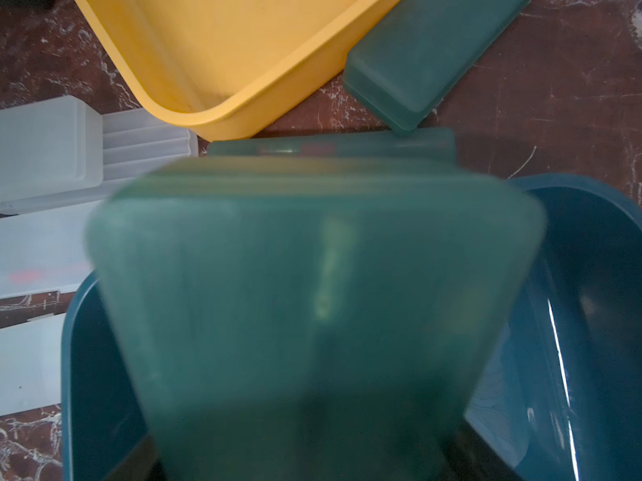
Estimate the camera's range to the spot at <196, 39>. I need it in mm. about 256 mm
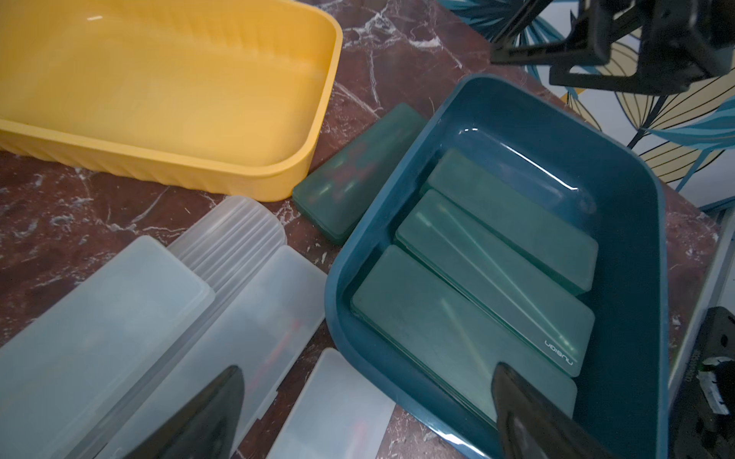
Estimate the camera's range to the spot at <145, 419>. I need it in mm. about 172 mm
